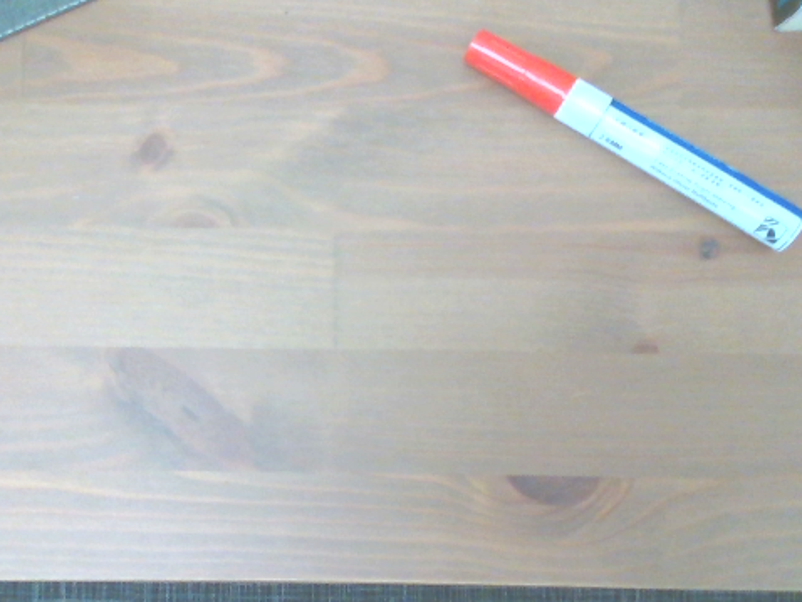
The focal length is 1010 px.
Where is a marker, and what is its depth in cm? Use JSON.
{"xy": [759, 212], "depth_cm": 36.2}
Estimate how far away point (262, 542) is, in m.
0.374
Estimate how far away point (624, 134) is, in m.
0.364
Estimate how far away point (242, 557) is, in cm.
37.4
